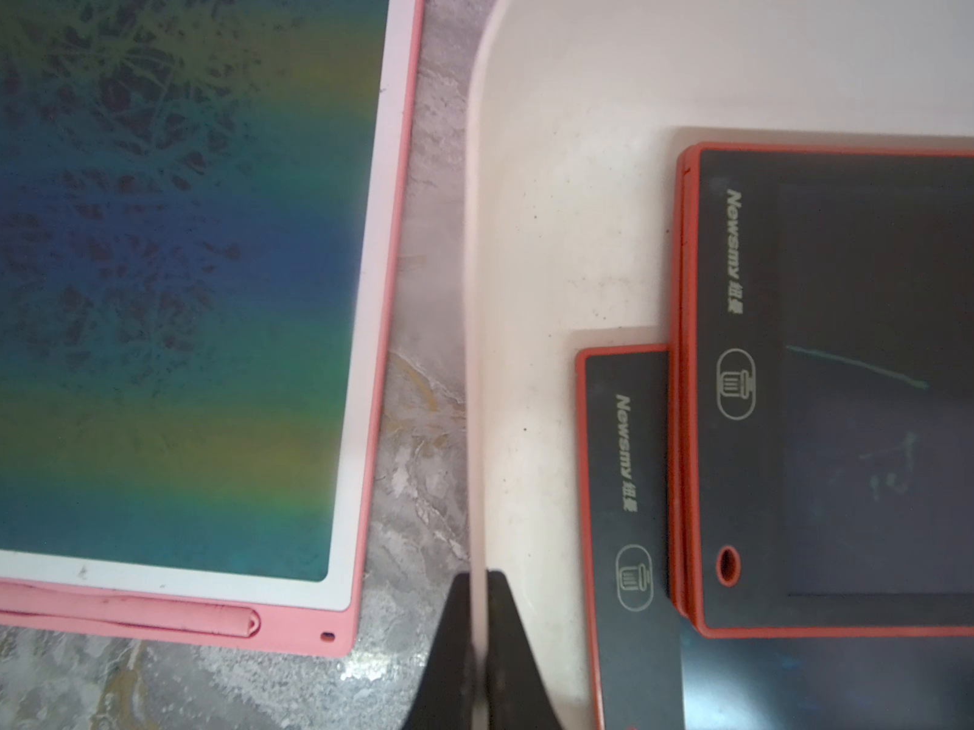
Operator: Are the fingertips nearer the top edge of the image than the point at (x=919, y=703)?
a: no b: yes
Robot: b
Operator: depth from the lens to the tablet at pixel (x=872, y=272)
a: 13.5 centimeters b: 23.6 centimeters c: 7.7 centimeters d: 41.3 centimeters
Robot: a
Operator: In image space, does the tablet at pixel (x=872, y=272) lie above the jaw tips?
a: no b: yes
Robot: b
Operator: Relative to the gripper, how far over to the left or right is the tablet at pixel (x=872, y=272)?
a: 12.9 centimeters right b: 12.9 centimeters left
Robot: a
